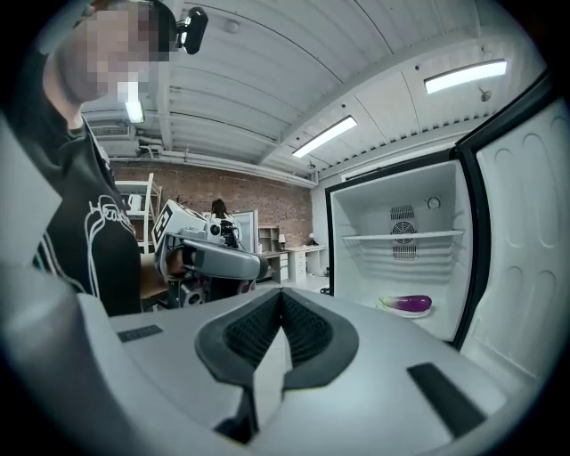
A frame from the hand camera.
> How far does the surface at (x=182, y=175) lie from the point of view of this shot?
roughly 2.21m
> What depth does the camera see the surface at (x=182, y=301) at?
roughly 0.14m
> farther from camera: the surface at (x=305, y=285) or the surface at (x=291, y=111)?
the surface at (x=305, y=285)
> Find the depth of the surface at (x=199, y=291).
roughly 0.15m
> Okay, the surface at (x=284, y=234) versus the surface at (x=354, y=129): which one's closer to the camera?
the surface at (x=354, y=129)
